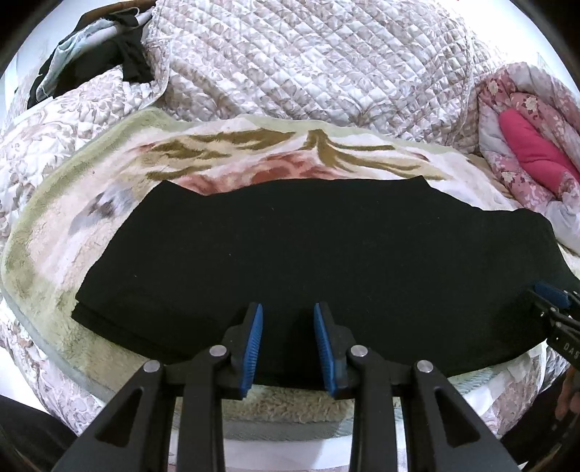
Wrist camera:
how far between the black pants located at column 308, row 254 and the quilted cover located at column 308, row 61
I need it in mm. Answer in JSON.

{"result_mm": 465}

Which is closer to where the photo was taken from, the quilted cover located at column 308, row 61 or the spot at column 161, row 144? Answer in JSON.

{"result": "spot at column 161, row 144"}

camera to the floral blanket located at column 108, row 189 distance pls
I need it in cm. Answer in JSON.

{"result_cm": 19.1}

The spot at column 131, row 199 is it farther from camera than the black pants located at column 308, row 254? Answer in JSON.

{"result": true}

